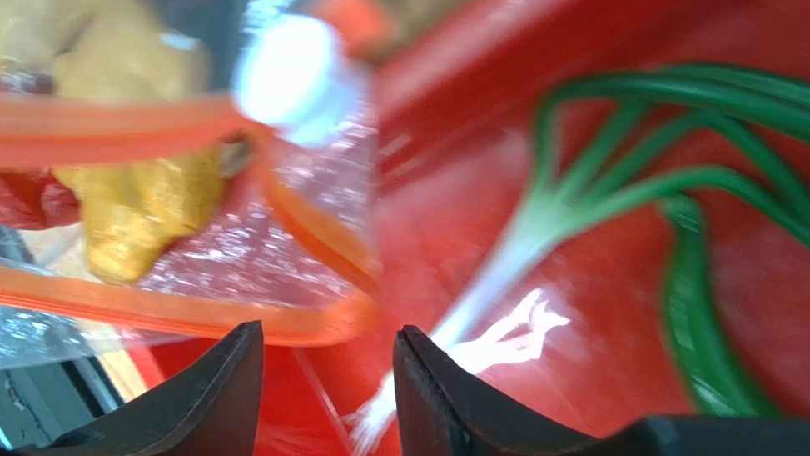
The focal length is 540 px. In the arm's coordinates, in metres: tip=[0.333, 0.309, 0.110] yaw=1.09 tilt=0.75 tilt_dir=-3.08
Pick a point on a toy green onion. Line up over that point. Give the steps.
Toy green onion: pixel (678, 187)
Where the gripper would land: (356, 312)
Error right in the picture ≈ 0.087 m
Error up in the picture ≈ 0.036 m
Picture right, in the arm's axes = (cos(yaw), sin(yaw)) = (cos(1.09), sin(1.09)) = (0.462, 0.887)
Picture up, in the arm's axes = (-sin(yaw), cos(yaw)) = (-0.887, 0.462)
Move = error right × picture right + error up × picture up = 0.087 × (0.462, 0.887) + 0.036 × (-0.887, 0.462) = (0.008, 0.094) m
Target = tip + move = (0.333, 0.309) + (0.008, 0.094) = (0.341, 0.403) m
Distance to move = √(0.008² + 0.094²) = 0.094 m
Lined up before the move (within 0.02 m)? 0.094 ≥ 0.02, so no
